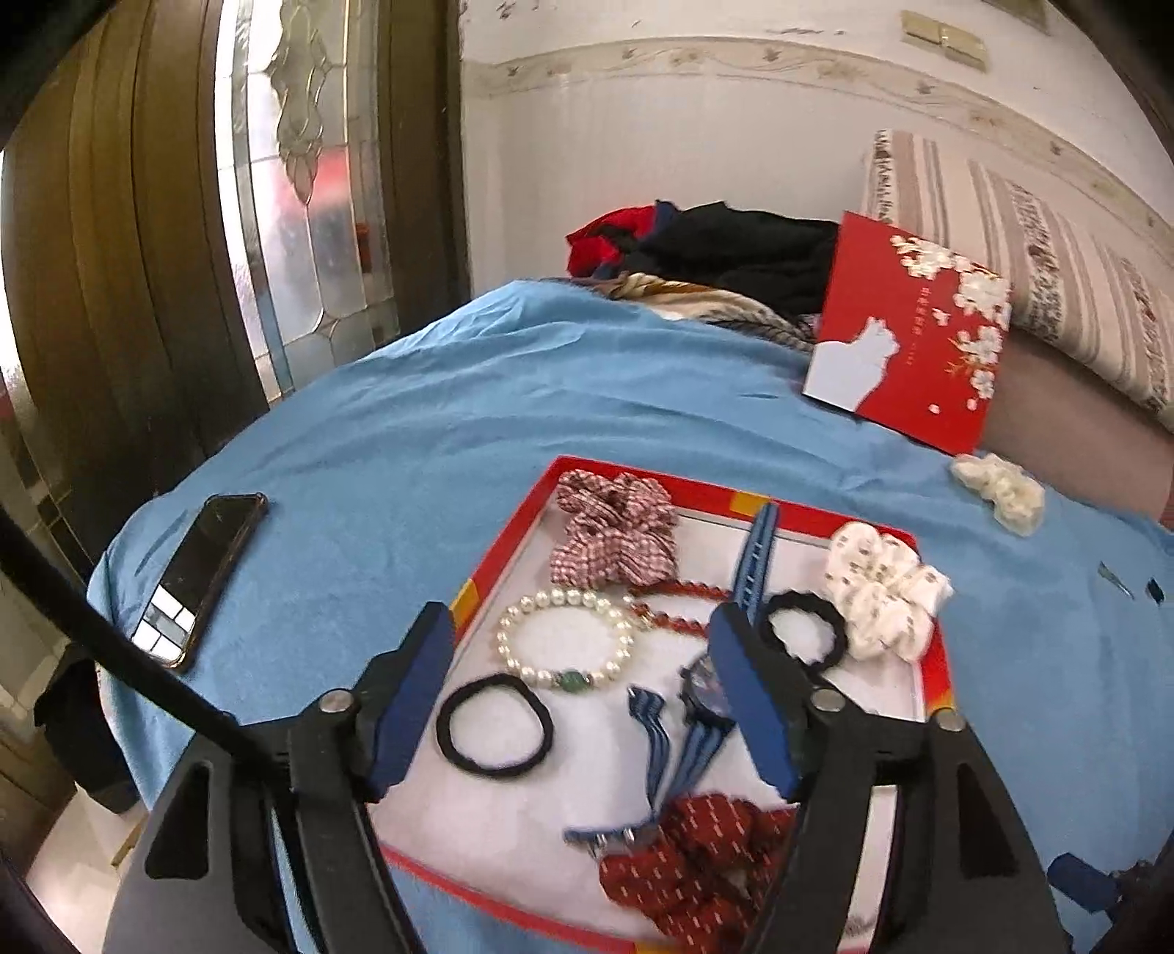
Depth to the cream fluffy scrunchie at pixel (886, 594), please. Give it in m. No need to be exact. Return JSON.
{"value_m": 0.20}
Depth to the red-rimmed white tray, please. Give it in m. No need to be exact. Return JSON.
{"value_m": 0.14}
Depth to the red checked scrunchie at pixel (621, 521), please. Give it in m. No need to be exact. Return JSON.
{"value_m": 0.26}
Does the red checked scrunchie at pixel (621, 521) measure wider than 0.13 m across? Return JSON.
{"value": false}
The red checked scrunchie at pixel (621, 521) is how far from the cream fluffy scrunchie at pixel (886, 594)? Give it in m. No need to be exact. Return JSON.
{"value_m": 0.16}
